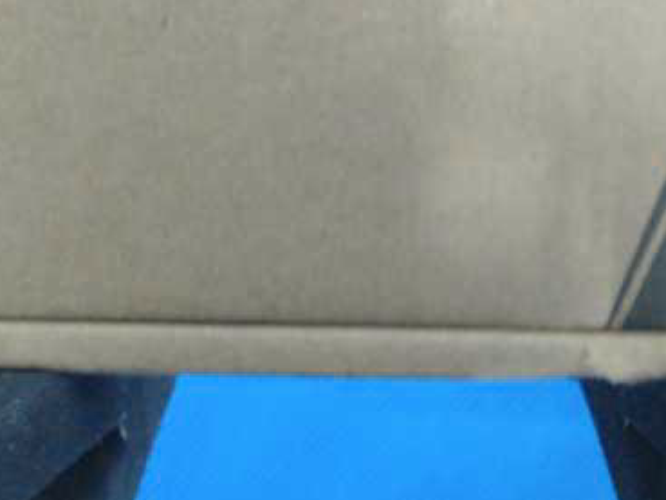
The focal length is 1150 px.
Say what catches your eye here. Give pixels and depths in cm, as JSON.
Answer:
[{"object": "box", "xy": [387, 91], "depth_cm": 11.5}]

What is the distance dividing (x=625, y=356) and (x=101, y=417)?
0.057 m

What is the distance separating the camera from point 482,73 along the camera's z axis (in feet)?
0.374

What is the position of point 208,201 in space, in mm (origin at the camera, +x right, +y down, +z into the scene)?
(-13, -5, 117)

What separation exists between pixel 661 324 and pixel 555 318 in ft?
0.036

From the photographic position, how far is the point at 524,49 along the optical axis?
0.373 feet

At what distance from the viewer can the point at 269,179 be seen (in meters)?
0.116

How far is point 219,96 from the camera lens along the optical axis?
11.6 centimetres

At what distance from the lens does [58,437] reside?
117 millimetres

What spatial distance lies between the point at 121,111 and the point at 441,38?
0.107ft

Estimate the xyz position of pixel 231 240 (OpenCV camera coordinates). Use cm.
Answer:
(-1.0, -0.1, 11.7)

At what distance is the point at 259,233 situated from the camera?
0.117 m

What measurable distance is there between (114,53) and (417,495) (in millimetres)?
139

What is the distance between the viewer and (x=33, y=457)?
0.365ft

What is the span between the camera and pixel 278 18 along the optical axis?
0.114m
